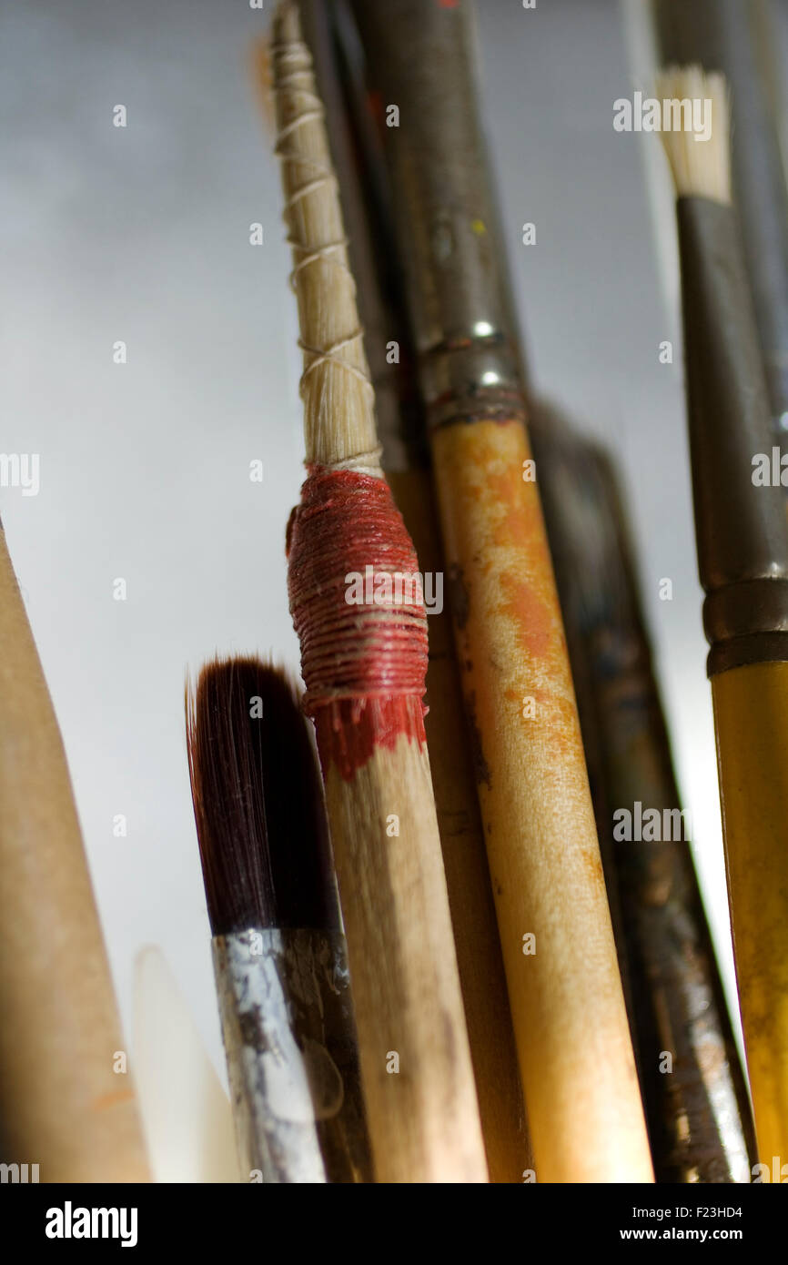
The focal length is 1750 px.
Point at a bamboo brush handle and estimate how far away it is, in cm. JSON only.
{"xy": [540, 814], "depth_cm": 14.8}
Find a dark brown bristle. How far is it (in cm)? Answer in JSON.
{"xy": [257, 802], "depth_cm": 15.2}
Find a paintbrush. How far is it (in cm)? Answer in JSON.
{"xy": [644, 866], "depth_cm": 16.0}
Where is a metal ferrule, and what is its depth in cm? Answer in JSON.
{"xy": [291, 1057], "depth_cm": 14.4}
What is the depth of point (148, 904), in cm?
15.5
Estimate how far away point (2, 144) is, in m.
0.17
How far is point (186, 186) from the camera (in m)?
0.17
